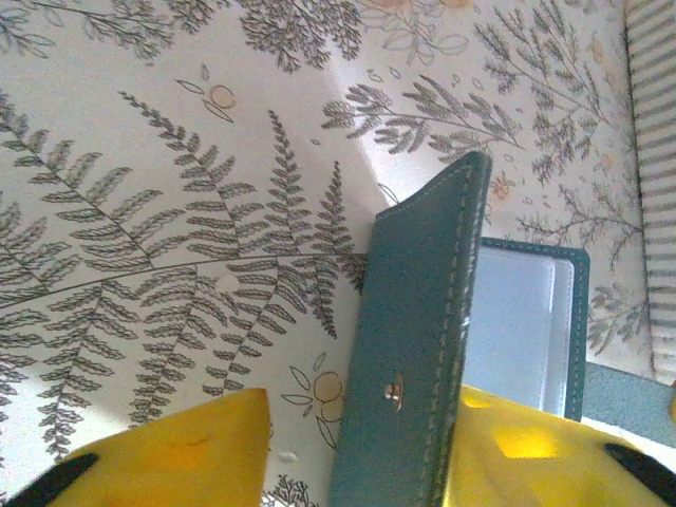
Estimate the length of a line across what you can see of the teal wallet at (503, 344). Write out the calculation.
Actual size ≈ 8.3 cm
Edges: (358, 321), (583, 358)
Apparent size = √((583 − 358)² + (358 − 321)²) = 228 px
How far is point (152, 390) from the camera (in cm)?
11.2
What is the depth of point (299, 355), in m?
0.13
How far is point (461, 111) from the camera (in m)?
0.18
